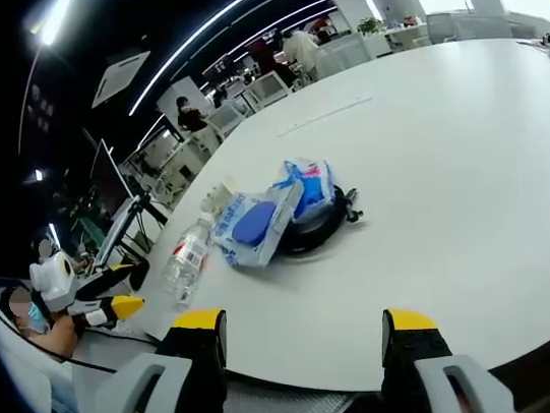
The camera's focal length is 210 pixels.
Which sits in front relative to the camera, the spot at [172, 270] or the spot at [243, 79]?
The spot at [172, 270]
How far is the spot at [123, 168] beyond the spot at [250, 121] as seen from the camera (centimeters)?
Roughly 337.1 centimetres
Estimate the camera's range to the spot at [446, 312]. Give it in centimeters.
Roughly 11.1 centimetres
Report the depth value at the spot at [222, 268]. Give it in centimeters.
Roughly 32.6 centimetres
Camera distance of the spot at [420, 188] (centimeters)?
Roughly 20.7 centimetres
